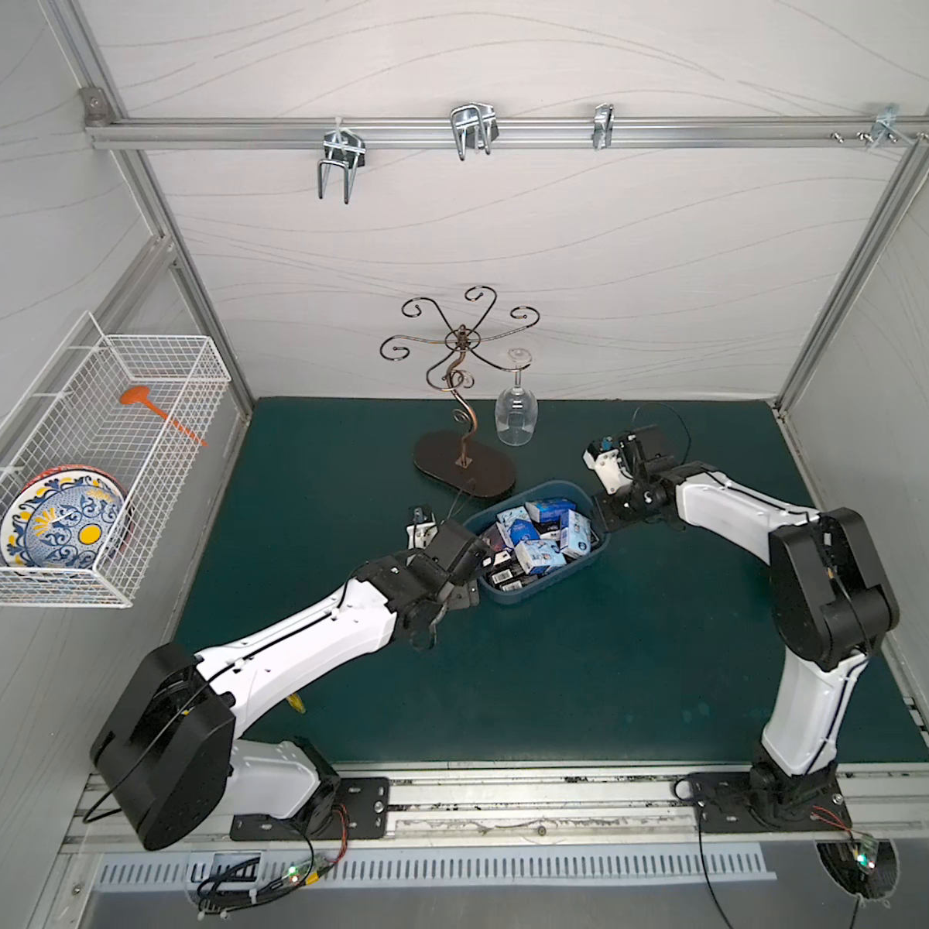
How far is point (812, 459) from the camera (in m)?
1.207
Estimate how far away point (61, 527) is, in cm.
63.1
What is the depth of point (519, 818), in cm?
74.4
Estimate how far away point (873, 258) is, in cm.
97.9
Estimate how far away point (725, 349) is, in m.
1.173
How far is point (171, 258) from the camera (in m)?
0.949
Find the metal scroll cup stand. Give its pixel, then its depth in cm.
(466, 461), 111.1 cm
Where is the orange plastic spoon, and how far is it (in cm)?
(137, 394), 79.4 cm
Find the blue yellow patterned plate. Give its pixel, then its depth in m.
(61, 517), 0.632 m
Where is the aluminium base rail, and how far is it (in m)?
(458, 803), 0.761 m
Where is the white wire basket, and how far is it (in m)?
(78, 491), 0.631 m
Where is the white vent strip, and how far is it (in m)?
(348, 867), 0.714 m
